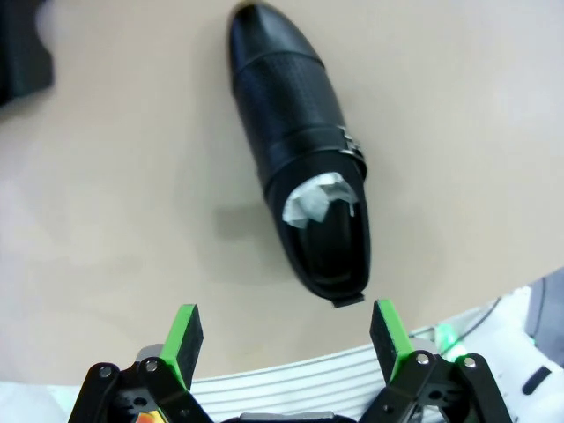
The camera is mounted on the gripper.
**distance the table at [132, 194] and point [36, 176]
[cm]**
About 13.1cm.

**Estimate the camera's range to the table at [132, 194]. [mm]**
About 300mm.

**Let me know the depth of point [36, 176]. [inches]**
About 11.3in.

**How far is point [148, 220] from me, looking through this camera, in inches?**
About 12.1in.

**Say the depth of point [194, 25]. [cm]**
About 26.4cm.

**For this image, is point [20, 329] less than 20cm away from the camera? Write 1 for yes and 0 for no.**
0

